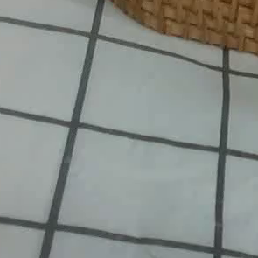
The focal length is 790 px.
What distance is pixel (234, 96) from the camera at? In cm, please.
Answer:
28.9
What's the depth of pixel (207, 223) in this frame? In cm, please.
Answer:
24.8
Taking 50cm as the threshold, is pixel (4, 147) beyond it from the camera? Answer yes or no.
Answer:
no
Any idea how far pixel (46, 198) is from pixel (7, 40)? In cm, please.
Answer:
6.9
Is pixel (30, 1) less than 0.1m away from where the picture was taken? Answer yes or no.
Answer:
no
